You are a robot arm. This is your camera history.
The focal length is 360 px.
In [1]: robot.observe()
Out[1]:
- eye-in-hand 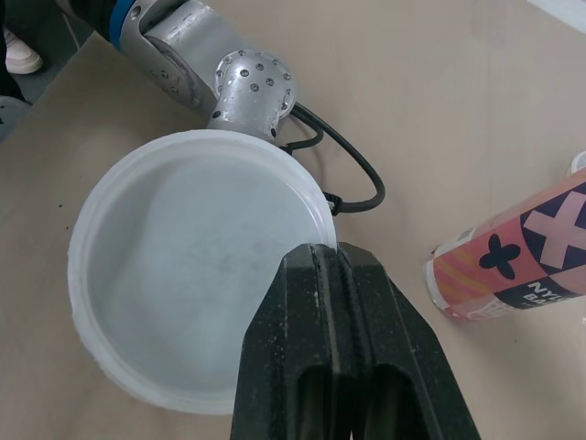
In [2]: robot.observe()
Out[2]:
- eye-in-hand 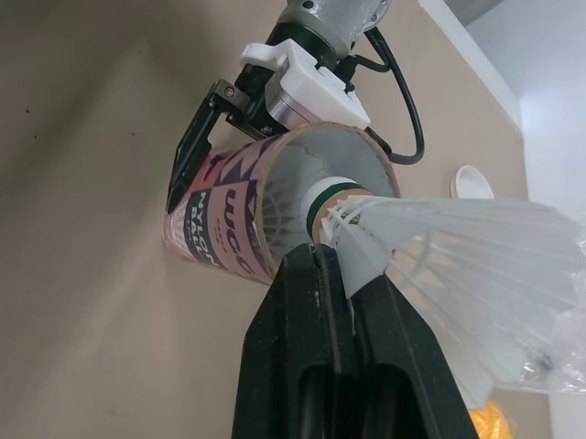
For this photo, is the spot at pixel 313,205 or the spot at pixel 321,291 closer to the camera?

spot at pixel 321,291

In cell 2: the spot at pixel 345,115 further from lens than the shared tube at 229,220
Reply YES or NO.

YES

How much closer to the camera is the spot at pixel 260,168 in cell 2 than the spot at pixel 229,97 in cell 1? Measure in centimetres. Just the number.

10.1

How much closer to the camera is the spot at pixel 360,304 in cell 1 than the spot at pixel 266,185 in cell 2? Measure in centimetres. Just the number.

5.7

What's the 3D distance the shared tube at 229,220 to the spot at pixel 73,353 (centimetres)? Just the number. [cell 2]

13.6

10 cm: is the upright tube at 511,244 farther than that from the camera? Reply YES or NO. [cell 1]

YES

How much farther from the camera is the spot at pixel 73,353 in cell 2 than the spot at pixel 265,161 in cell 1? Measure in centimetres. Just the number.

8.9

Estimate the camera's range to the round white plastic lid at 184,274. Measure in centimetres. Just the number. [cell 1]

10.4

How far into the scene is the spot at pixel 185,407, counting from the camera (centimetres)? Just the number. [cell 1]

8.5

